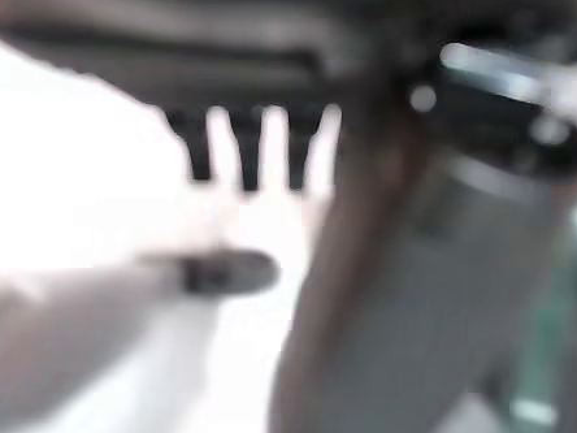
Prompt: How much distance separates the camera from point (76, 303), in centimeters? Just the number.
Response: 21.7

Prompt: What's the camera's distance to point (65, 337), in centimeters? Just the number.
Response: 19.5

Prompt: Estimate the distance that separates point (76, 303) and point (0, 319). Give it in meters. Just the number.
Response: 0.046

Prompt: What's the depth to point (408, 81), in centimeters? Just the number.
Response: 5.8

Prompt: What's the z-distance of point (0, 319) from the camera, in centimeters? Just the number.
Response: 17.1

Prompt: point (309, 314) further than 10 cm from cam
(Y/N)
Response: N

